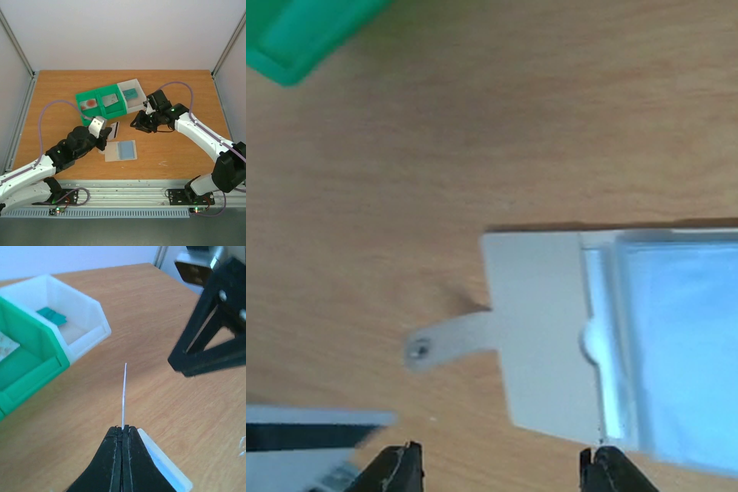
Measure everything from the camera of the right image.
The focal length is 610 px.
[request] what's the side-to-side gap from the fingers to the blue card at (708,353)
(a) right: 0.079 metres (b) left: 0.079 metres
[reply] a
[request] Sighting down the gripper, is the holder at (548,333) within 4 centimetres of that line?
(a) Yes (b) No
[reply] b
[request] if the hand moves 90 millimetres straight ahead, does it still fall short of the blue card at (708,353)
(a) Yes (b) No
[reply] a
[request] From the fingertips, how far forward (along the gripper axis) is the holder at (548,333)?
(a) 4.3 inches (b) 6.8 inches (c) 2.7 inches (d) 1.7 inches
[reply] b
